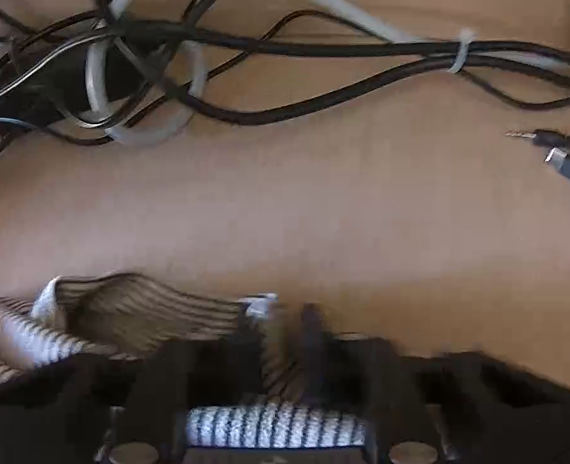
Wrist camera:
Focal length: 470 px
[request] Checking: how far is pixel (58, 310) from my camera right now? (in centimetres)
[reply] 13.9 cm
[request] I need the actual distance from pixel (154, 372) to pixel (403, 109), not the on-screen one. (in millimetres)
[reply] 186 mm
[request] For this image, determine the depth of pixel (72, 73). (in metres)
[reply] 0.234 m
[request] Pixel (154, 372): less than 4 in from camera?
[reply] yes
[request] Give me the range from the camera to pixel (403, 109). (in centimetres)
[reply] 22.2 cm
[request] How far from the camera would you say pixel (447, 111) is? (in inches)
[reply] 8.5 in
